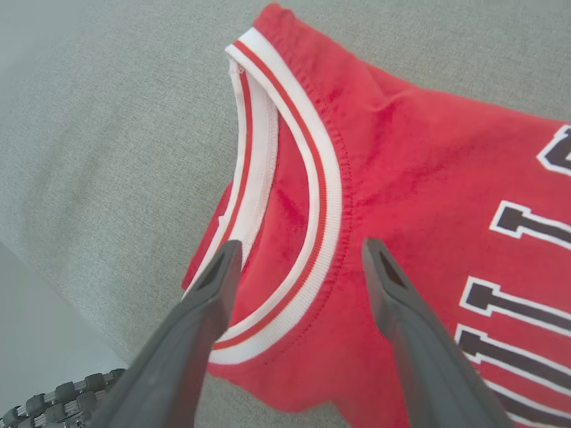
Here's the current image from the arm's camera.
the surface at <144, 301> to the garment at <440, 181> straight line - 20 cm
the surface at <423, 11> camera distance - 22 cm
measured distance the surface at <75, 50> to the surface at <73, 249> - 25 cm
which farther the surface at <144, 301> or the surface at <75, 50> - the surface at <75, 50>
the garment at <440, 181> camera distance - 13 cm
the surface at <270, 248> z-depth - 17 cm
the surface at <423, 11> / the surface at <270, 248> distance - 21 cm
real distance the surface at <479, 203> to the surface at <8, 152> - 43 cm
